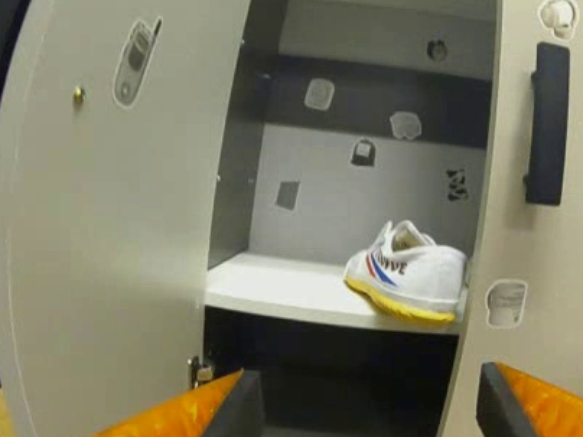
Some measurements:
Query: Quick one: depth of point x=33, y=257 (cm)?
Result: approximately 17.0 centimetres
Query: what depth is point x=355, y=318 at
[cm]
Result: approximately 40.7 centimetres
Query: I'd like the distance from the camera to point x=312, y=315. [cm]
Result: approximately 41.2 centimetres
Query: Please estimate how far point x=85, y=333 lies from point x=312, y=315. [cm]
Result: approximately 23.3 centimetres
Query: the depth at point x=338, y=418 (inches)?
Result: approximately 20.1 inches
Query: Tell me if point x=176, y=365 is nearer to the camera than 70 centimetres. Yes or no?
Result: yes
